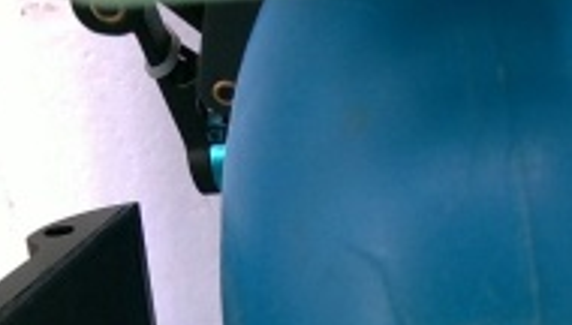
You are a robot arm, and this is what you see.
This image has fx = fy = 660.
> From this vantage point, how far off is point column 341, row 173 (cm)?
6.4
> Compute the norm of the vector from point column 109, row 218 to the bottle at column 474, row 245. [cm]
5.5
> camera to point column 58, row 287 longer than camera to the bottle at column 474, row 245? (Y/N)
Y
